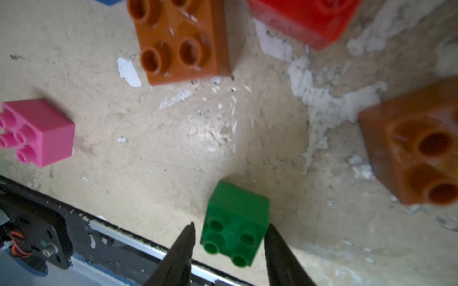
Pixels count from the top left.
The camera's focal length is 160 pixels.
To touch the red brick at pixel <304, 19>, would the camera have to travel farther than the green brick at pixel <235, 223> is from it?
no
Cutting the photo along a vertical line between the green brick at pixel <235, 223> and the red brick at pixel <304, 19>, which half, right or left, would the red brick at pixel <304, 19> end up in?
right
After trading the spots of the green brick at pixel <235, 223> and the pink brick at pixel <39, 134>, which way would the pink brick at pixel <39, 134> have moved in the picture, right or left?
right
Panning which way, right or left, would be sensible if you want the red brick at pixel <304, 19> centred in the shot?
right
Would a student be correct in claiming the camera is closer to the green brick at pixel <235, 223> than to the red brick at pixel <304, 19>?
no
